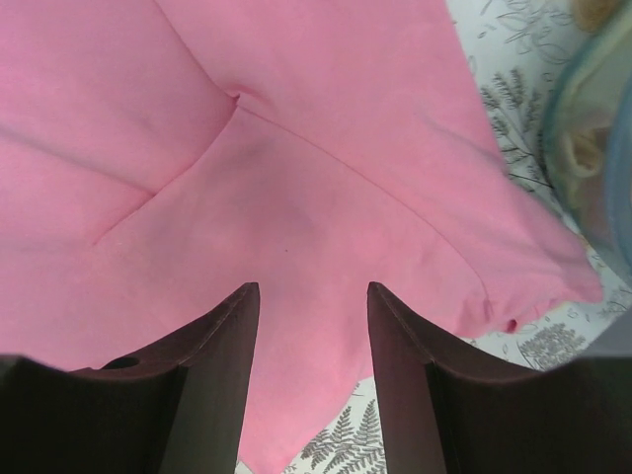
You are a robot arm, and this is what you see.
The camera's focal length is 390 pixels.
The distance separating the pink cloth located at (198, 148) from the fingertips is 88 millimeters.
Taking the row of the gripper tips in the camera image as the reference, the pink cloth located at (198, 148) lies above it.
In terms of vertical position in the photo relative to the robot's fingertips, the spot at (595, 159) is further up.
